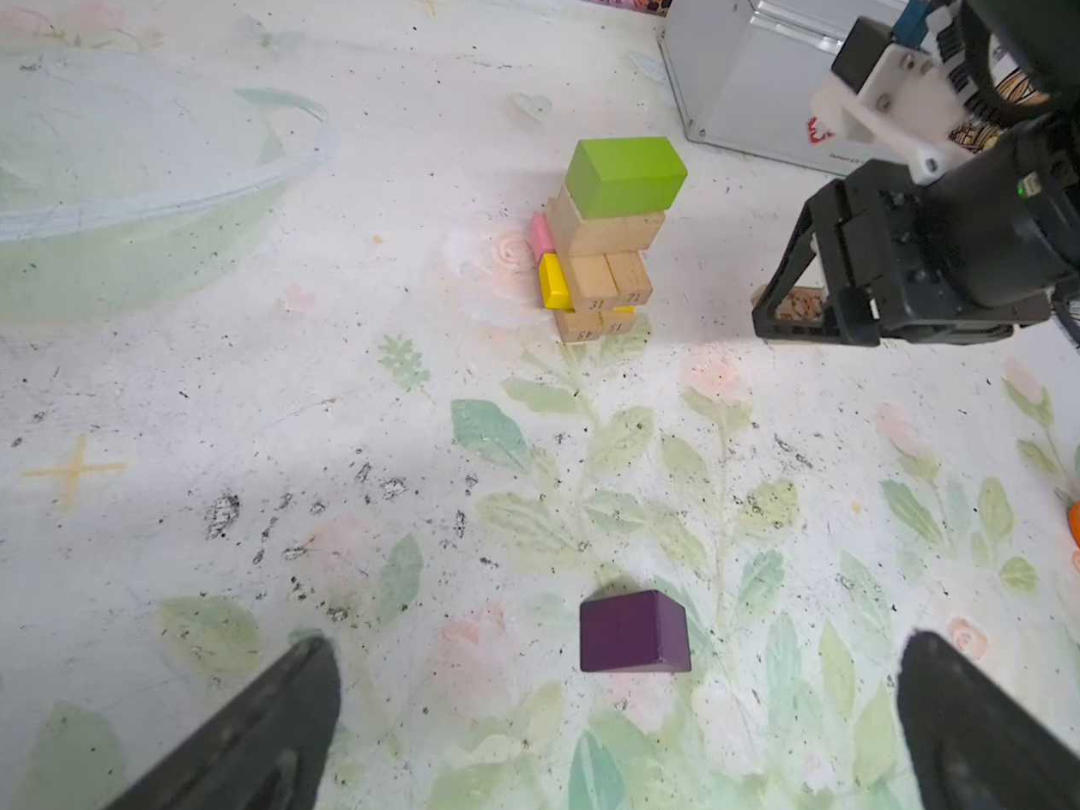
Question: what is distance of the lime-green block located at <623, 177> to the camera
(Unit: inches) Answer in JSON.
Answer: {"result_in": 12.3}

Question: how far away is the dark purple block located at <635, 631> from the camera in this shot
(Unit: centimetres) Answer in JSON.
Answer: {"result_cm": 27.0}

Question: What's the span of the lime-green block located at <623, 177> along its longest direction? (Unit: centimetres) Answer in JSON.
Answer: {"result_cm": 6.8}

